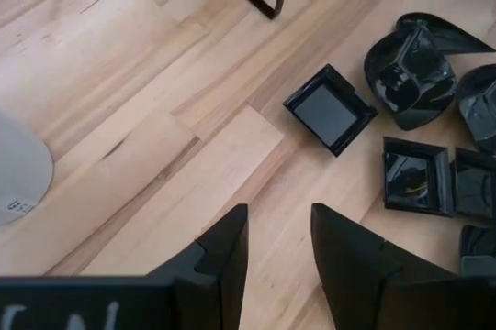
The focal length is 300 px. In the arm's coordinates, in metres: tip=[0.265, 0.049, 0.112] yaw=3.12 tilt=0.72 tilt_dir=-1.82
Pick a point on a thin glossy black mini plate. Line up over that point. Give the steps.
Thin glossy black mini plate: at (484, 173)
Spot straight below the gripper: (237, 247)
Gap right in the image ≈ 0.220 m
Gap up in the image ≈ 0.066 m
Image right, in the arm's axes = (cos(yaw), sin(yaw)) = (cos(3.12), sin(3.12)) = (-1.000, 0.022)
Image up, in the arm's axes = (-sin(yaw), cos(yaw)) = (-0.022, -1.000)
Move = gap right * image right + gap up * image up = 0.220 * (-1.000, 0.022) + 0.066 * (-0.022, -1.000) = (-0.221, -0.061) m
Target = tip + move = (0.265, 0.049) + (-0.221, -0.061) = (0.044, -0.012) m
Distance to move = sqrt((-0.221)^2 + (-0.061)^2) = 0.229 m
Lined up to begin with (within 0.02 m)? 0.229 >= 0.02, so no
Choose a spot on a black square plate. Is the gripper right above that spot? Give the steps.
Black square plate: at (327, 104)
Spot straight below the gripper: (237, 247)
Gap right in the image ≈ 0.073 m
Gap up in the image ≈ 0.120 m
Image right, in the arm's axes = (cos(yaw), sin(yaw)) = (cos(3.12), sin(3.12)) = (-1.000, 0.022)
Image up, in the arm's axes = (-sin(yaw), cos(yaw)) = (-0.022, -1.000)
Move = gap right * image right + gap up * image up = 0.073 * (-1.000, 0.022) + 0.120 * (-0.022, -1.000) = (-0.076, -0.118) m
Target = tip + move = (0.265, 0.049) + (-0.076, -0.118) = (0.189, -0.069) m
Distance to move = sqrt((-0.076)^2 + (-0.118)^2) = 0.140 m
Lined up (within 0.02 m)? 0.140 >= 0.02, so no
